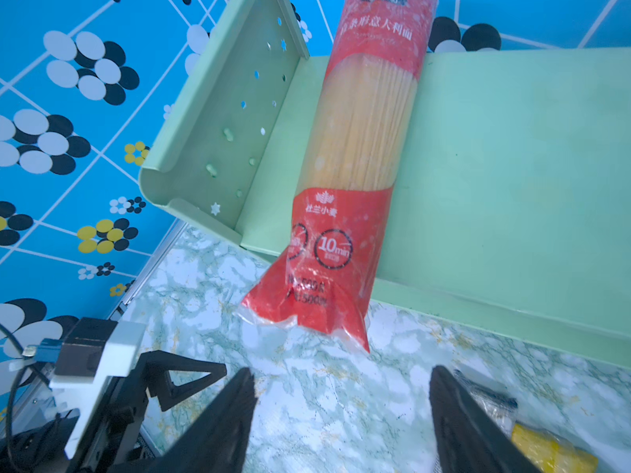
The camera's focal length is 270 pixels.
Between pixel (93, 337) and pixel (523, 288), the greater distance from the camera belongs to pixel (93, 337).
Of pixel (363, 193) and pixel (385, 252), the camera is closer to pixel (363, 193).
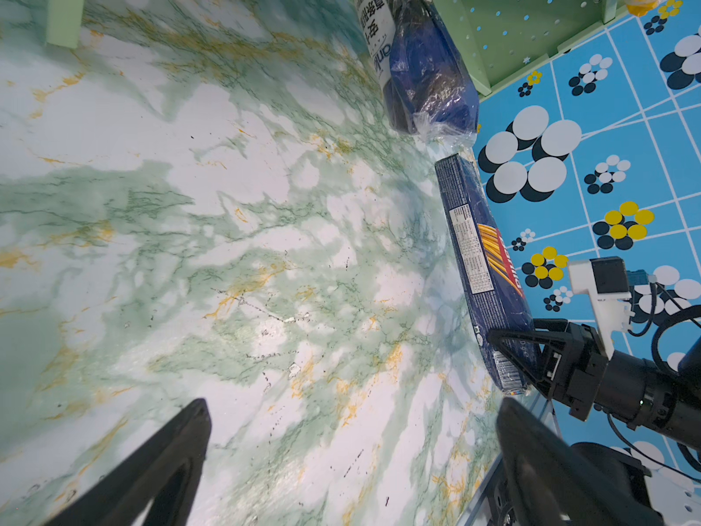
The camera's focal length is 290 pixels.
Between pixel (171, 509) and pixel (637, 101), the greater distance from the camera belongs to pixel (637, 101).
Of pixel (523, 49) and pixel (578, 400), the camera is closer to pixel (578, 400).
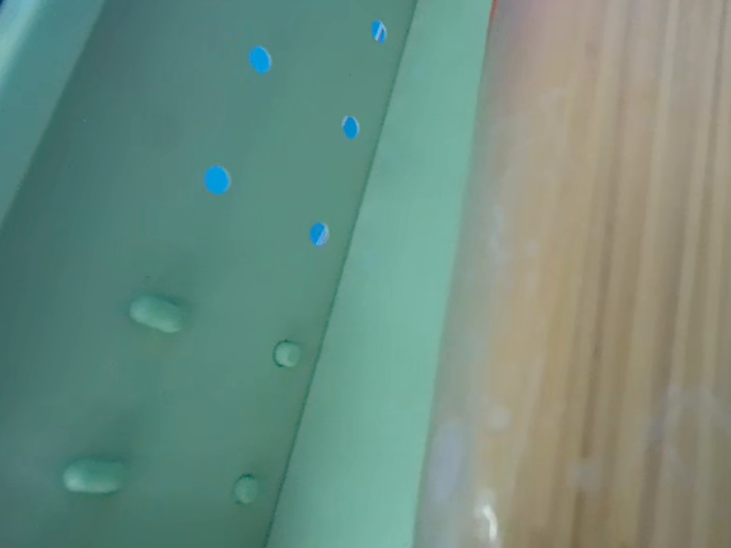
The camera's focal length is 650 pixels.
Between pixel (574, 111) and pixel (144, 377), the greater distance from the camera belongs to pixel (144, 377).
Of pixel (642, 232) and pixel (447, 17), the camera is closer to pixel (642, 232).
